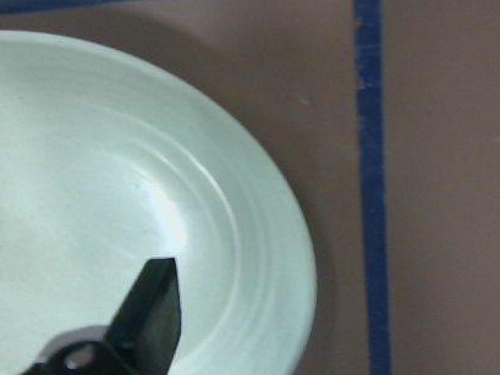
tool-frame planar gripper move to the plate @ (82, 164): 9.5 centimetres left; 1.6 centimetres up
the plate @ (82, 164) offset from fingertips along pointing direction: 5.1 centimetres
